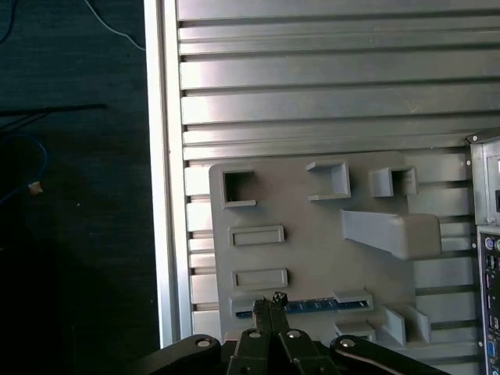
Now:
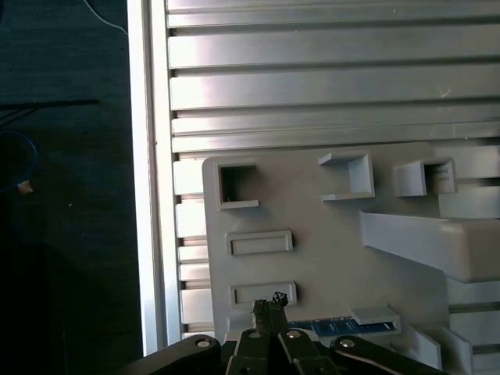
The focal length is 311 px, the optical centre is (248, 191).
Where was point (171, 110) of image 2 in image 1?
[182, 124]
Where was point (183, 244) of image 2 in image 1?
[192, 237]
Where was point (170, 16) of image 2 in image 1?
[182, 44]
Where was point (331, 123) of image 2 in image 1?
[317, 135]
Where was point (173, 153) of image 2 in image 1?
[184, 160]
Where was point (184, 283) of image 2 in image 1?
[194, 269]
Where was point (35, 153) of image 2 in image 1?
[45, 155]
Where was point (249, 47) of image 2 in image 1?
[248, 71]
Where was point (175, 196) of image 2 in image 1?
[186, 196]
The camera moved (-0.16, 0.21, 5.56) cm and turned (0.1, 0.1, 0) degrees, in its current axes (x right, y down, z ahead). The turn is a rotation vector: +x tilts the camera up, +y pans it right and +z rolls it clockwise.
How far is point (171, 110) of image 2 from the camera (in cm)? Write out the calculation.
Match in image 1: (182, 124)
Lens distortion: small
Without the rotation = (182, 124) rotated by (-0.1, -0.1, 0) degrees = (181, 125)
Disparity in y = 125 - 110 = 15 px
Pixels from centre = 125 - 191 = -66 px
Depth = (focal length * move down - pixels from centre * move ahead) / disparity = (311 * 0.21 - (-66) * 5.56) / 15 = (65.31 - (-366.96)) / 15 = 432.27 / 15 = 28.8 cm
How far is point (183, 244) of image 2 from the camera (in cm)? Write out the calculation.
Match in image 1: (192, 237)
Lens distortion: small
Without the rotation = (192, 237) rotated by (-0.1, -0.1, 0) degrees = (191, 238)
Disparity in x = 191 - 183 = 8 px, too small to triangulate
Estimated depth ≈ 29.0 cm
